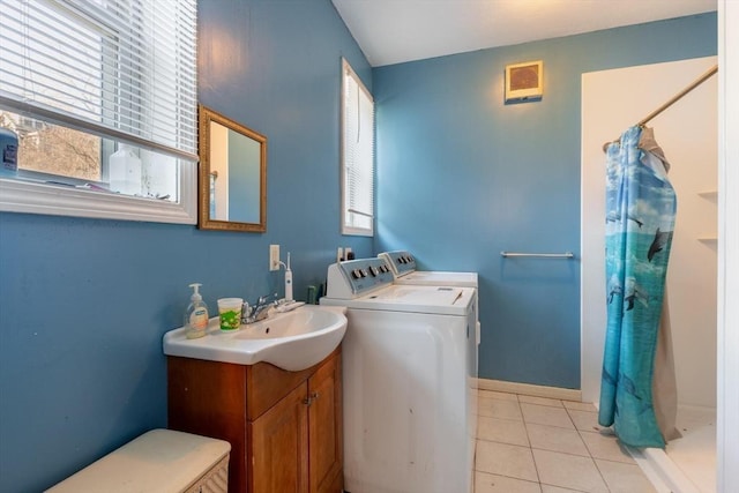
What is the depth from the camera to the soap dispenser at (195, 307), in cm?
100.3
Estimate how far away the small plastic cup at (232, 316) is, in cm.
107.6
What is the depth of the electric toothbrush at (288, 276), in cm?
152.1
